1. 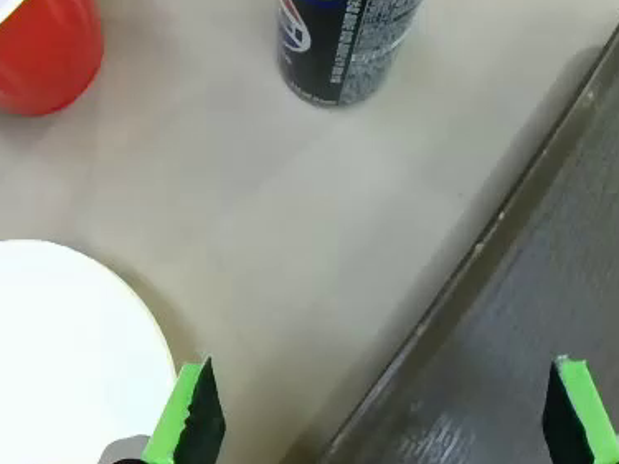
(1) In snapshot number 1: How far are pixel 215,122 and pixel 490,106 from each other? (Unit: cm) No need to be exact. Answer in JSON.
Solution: {"answer_cm": 13}
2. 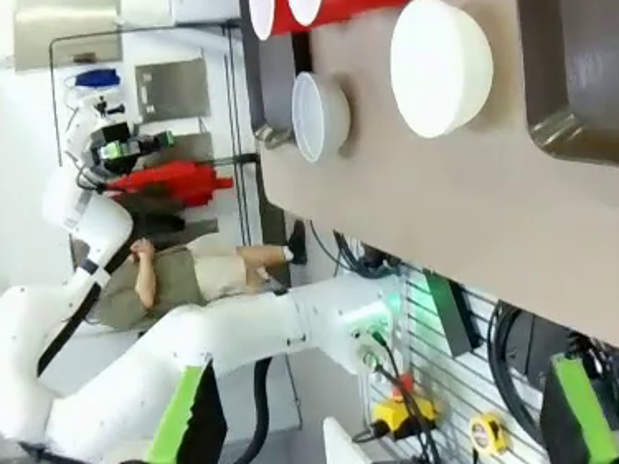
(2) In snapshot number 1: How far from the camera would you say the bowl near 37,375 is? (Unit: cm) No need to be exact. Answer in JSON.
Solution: {"answer_cm": 20}
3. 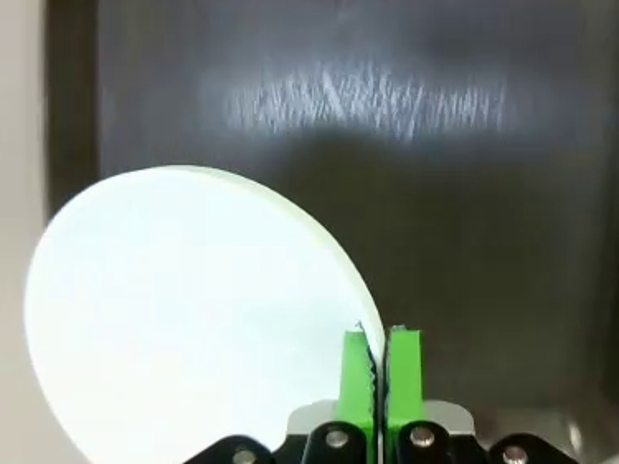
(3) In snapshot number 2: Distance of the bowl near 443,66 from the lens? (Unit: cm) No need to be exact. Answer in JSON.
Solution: {"answer_cm": 44}
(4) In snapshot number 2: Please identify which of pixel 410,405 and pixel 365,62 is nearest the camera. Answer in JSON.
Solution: {"answer": "pixel 365,62"}
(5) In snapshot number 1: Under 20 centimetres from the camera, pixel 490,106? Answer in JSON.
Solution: {"answer": false}
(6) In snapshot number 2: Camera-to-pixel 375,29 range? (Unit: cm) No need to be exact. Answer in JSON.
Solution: {"answer_cm": 64}
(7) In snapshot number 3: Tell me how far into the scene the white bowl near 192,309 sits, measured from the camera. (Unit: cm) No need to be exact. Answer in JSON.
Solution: {"answer_cm": 16}
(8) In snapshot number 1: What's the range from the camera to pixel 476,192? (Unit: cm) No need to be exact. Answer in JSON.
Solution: {"answer_cm": 26}
